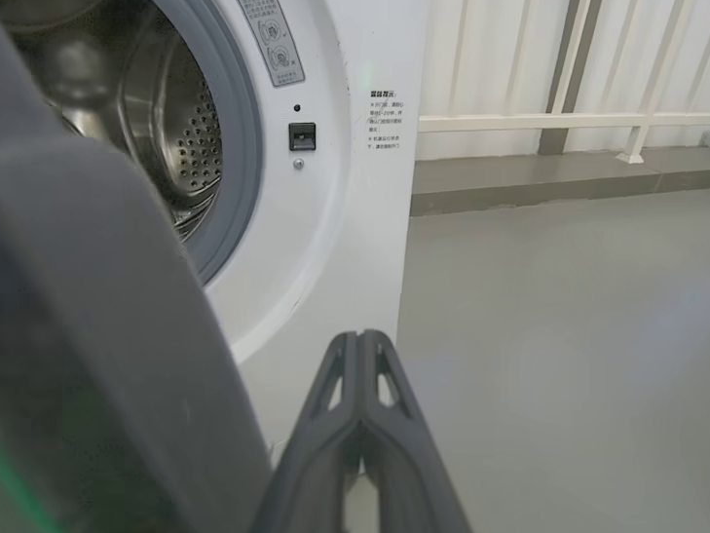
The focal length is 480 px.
From the lens, the white railing near (627, 36) is about 1279 mm away.
From where the picture was taken, the surface at (297, 116) is about 355 mm away.
The depth of the surface at (600, 176) is 1382 mm.
Seen from the camera, the surface at (401, 62) lies at a depth of 342 mm.
Taking depth into account, the white railing near (627, 36) and the surface at (600, 176) are 390 mm apart.
